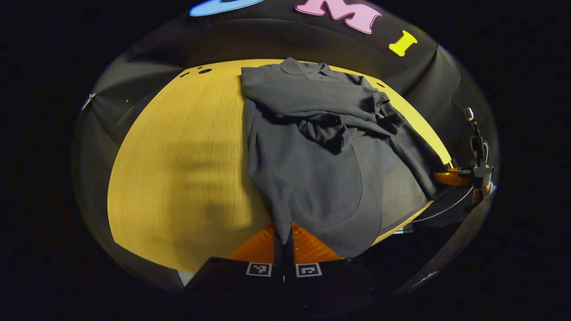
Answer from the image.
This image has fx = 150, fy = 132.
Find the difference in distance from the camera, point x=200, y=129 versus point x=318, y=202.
5.0 centimetres.
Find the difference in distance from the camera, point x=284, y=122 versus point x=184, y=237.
10.4 centimetres.
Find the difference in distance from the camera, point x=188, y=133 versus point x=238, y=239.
7.2 centimetres.
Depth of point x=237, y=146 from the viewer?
19.8 centimetres.
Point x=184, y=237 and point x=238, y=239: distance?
7.2 centimetres.
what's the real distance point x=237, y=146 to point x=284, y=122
8.6 centimetres.
